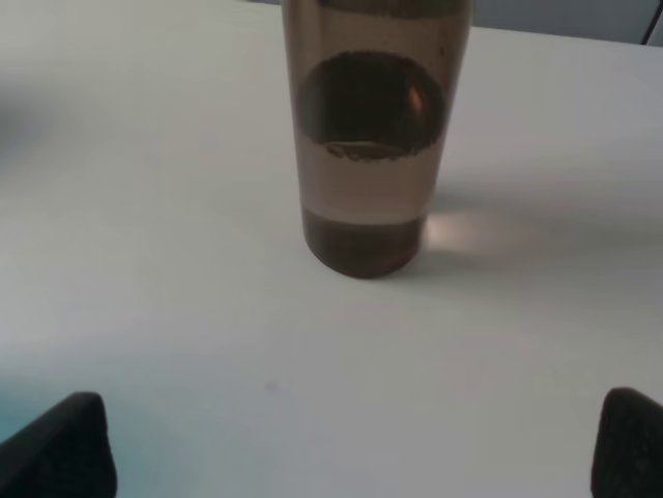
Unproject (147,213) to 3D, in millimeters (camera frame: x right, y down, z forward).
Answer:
(-99, -20, 338)

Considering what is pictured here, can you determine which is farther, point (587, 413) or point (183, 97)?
point (183, 97)

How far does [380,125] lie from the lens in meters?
0.239

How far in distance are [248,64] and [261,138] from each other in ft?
0.217

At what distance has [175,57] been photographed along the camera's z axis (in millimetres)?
413

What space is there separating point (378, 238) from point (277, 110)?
0.429 ft

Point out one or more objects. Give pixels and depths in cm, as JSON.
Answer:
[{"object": "bottle", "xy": [368, 136], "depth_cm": 24.4}]

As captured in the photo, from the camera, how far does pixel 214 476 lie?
26.1cm

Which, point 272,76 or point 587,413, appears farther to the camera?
point 272,76

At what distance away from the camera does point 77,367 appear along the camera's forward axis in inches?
11.28

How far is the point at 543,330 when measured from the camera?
30.5 centimetres

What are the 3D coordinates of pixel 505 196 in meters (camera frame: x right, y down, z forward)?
(0.095, -0.030, 0.352)

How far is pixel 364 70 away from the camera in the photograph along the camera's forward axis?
0.722 ft

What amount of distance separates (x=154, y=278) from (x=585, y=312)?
8.38 inches

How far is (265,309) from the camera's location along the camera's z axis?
1.004ft

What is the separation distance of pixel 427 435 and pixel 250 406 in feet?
0.256

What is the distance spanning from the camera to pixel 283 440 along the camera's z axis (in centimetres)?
27.0
